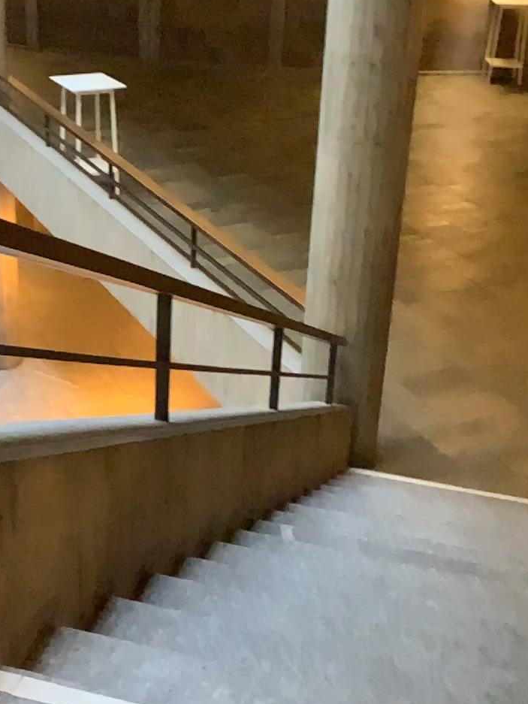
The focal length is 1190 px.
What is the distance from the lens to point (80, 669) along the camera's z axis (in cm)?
232

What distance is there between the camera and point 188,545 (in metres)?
3.45

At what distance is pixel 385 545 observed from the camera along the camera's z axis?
4169mm

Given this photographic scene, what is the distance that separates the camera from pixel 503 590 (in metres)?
3.67

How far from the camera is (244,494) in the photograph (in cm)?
405

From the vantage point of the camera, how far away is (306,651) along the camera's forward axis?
2.63 m
